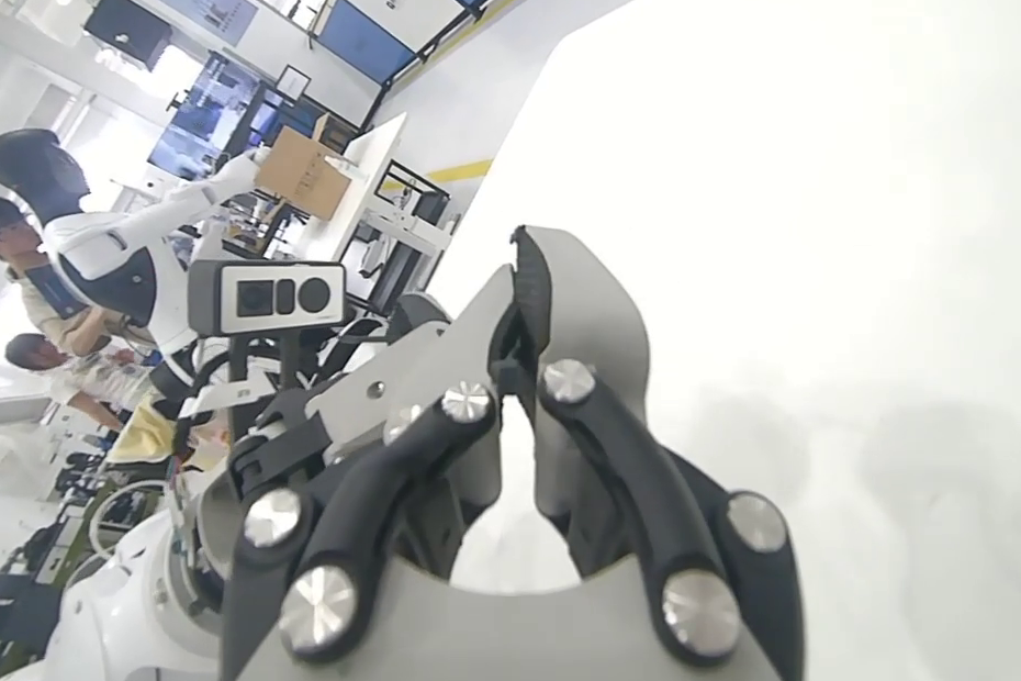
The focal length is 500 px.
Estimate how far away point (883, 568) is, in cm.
18.8
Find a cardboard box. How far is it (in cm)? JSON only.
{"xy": [293, 170], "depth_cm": 161.8}
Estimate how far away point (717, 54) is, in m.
0.412
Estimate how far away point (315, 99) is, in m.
4.581
